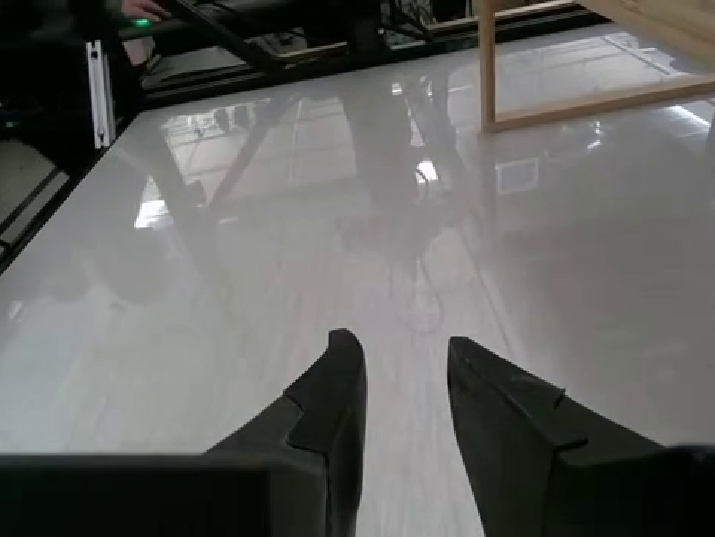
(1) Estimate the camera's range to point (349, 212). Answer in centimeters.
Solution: around 39.4 centimeters
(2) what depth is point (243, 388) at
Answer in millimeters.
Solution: around 267 millimeters
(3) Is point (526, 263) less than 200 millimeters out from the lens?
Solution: nope
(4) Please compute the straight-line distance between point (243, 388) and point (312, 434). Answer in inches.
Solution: around 8.6 inches
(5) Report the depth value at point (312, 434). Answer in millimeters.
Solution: around 61 millimeters
